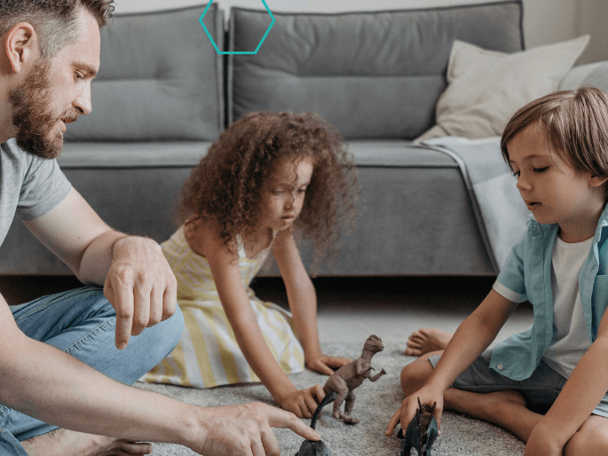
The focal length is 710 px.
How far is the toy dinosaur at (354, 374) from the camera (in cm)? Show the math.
Opposite edges: (379, 337), (333, 417)
Real size ~ 13.7 cm
Apparent size = sqrt((379 - 333)**2 + (417 - 337)**2) = 92 px
Depth = focal length * real size / apparent size = 710 * 13.7 / 92 = 105.7 cm
